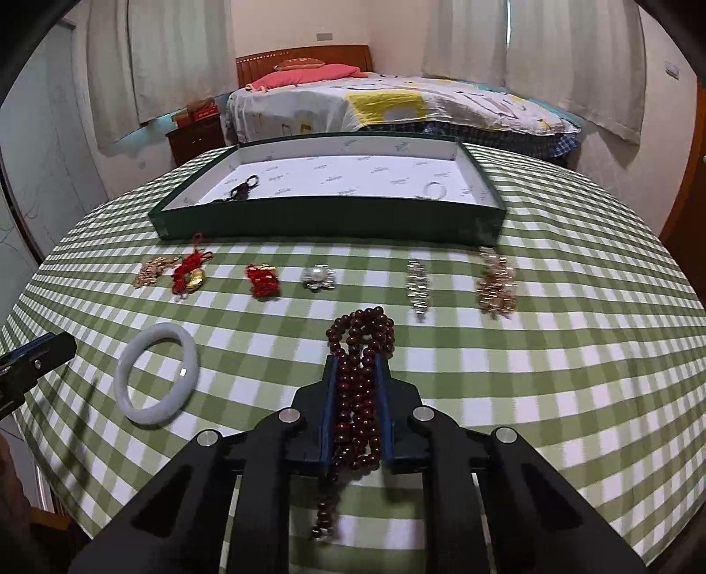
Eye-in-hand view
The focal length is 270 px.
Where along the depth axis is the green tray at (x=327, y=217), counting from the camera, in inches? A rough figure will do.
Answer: Relative to the camera, the green tray at (x=327, y=217) sits at a depth of 8 in.
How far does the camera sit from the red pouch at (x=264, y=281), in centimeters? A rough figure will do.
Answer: The red pouch at (x=264, y=281) sits 16 cm from the camera.
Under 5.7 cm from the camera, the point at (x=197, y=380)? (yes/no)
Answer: no
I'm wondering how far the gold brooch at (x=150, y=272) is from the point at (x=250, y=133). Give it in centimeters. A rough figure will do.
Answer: The point at (x=250, y=133) and the gold brooch at (x=150, y=272) sit about 151 cm from each other.
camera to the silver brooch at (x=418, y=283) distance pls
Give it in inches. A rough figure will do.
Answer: Looking through the camera, the silver brooch at (x=418, y=283) is about 7 in away.
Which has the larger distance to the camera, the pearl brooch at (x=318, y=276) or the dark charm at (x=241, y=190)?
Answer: Of the pair the pearl brooch at (x=318, y=276) and the dark charm at (x=241, y=190), the one farther out is the dark charm.
